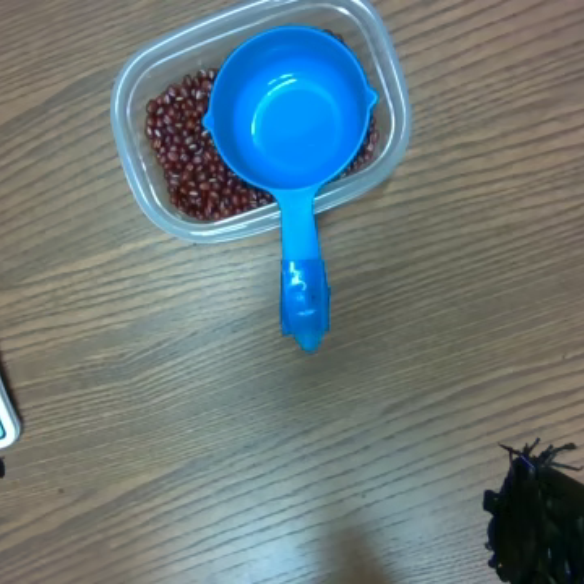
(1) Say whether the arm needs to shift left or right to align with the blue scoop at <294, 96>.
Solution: right
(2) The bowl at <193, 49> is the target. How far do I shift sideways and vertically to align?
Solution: left 1.3 inches; up 2.8 inches
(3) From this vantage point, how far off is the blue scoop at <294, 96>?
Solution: 12.7 inches
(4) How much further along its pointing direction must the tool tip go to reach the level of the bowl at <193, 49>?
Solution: 9.9 inches
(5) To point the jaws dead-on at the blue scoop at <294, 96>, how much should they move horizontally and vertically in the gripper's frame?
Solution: right 1.0 inches; up 1.8 inches
